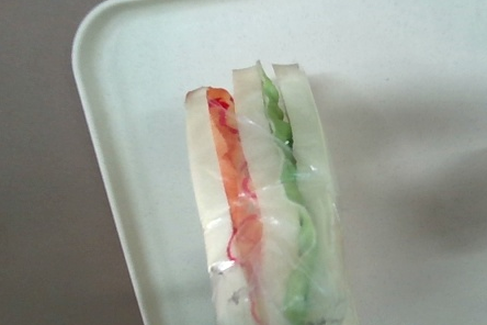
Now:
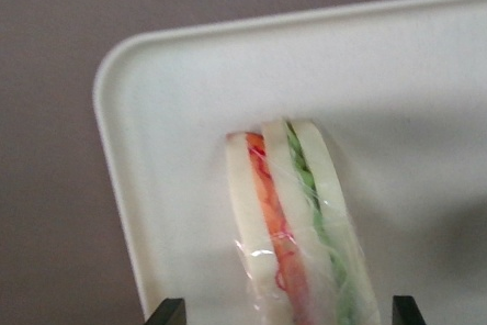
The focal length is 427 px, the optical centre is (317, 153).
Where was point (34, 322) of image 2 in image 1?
[22, 292]
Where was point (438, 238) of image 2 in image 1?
[420, 197]
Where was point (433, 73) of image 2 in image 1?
[411, 30]
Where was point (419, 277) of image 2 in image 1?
[402, 236]
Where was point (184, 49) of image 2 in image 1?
[161, 12]
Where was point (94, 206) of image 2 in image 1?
[77, 174]
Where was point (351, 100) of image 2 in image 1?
[330, 60]
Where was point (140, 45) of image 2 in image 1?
[117, 8]
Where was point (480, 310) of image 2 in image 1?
[464, 268]
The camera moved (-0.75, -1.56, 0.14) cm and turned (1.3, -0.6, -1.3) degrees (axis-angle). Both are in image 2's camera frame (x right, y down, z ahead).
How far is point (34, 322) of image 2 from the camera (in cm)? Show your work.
Same point in image 1: (22, 292)
Lens distortion: small
With the camera's turn undone = (22, 292) rotated by (-1.3, 0.6, 1.3) degrees = (23, 295)
Parallax in y = 295 - 322 = -27 px
Pixels from centre = 295 - 153 = 142 px
Depth = (focal length * move down - pixels from centre * move ahead) / parallax = (427 * (-1.56) - 142 * 0.14) / (-27) = (-666.12 - 19.88) / (-27) = -686 / (-27) = 25.4 cm
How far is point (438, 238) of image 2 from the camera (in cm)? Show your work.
Same point in image 1: (420, 197)
Lens distortion: small
With the camera's turn undone = (420, 197) rotated by (-1.3, 0.6, 1.3) degrees = (424, 209)
Parallax in y = 209 - 238 = -29 px
Pixels from centre = 209 - 153 = 56 px
Depth = (focal length * move down - pixels from centre * move ahead) / parallax = (427 * (-1.56) - 56 * 0.14) / (-29) = (-666.12 - 7.84) / (-29) = -673.96 / (-29) = 23.2 cm
